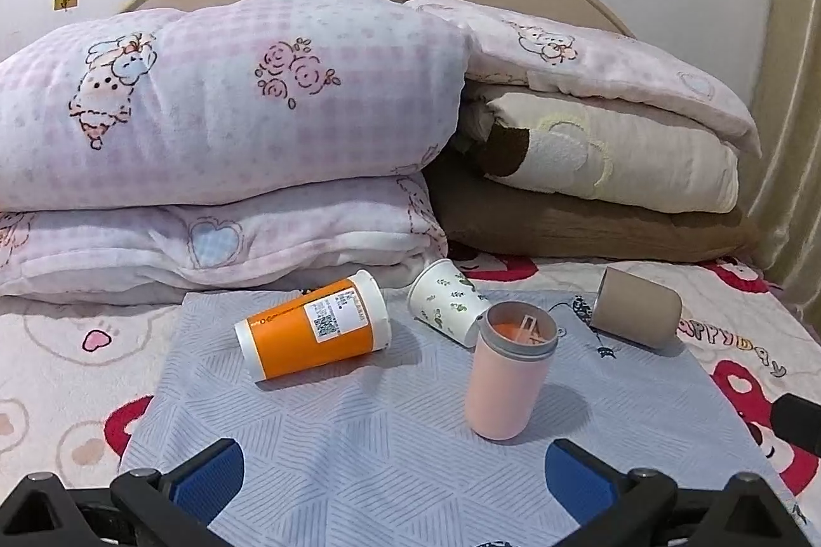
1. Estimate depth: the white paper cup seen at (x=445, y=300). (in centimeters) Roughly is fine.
48 centimeters.
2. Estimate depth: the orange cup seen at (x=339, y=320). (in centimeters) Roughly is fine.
42 centimeters.
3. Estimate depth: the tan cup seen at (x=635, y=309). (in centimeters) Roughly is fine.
49 centimeters.
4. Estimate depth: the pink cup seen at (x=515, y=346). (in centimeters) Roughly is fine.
33 centimeters.
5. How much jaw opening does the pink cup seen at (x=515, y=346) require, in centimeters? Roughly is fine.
6 centimeters.
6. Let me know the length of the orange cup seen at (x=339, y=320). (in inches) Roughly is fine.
5 inches.
